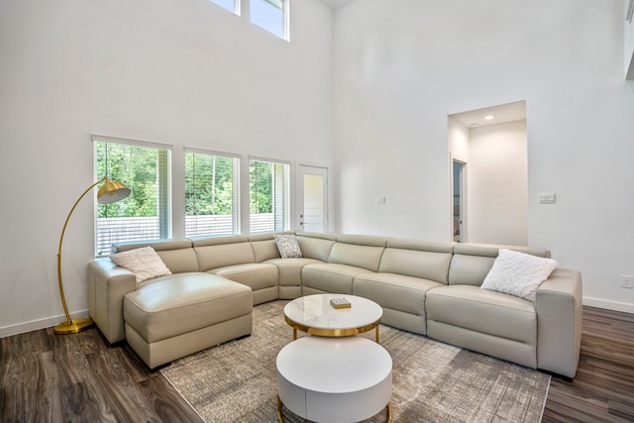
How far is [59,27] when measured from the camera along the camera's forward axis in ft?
10.6

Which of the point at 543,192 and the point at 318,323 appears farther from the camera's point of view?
the point at 543,192

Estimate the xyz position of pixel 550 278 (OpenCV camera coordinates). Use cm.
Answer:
(191, 55, 245)

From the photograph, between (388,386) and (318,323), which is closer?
(388,386)

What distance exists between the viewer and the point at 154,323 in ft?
7.45

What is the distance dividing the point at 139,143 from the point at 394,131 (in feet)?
13.6

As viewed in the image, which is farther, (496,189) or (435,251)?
(496,189)

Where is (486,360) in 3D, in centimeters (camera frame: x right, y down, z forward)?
(136, 119, 240)

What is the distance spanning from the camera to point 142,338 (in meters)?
2.36

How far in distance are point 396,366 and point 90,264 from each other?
3.27 m

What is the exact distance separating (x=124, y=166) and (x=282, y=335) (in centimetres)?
287

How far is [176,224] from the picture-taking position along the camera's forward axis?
4230mm

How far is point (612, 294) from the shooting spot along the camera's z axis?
11.6ft

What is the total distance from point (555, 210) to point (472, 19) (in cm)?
309

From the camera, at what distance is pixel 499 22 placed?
431 cm

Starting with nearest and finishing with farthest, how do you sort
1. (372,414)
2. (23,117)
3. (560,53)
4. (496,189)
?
(372,414) → (23,117) → (560,53) → (496,189)

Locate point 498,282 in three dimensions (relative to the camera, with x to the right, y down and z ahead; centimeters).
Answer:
(158, 62, 261)

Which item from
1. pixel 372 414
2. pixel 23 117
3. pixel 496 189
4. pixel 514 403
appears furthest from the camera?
pixel 496 189

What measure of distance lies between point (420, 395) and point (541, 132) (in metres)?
3.81

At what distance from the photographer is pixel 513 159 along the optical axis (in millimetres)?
5176

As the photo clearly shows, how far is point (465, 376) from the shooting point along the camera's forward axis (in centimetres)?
216

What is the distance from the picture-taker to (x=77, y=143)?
337 cm

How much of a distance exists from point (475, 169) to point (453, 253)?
311cm
